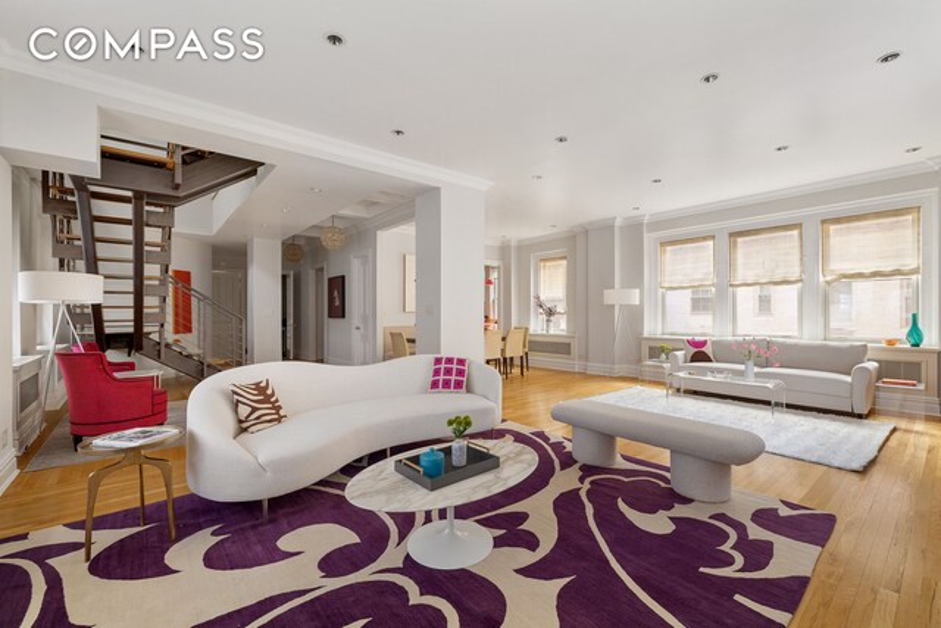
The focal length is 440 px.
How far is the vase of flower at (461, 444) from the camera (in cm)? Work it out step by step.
Edges: (459, 415), (459, 467)
Physical size ~ 27.1 cm
Size in pixels = 467 - 415 = 52 px
Distance from the camera = focal length * physical size / size in pixels = 440 * 27.1 / 52 = 229.3 cm
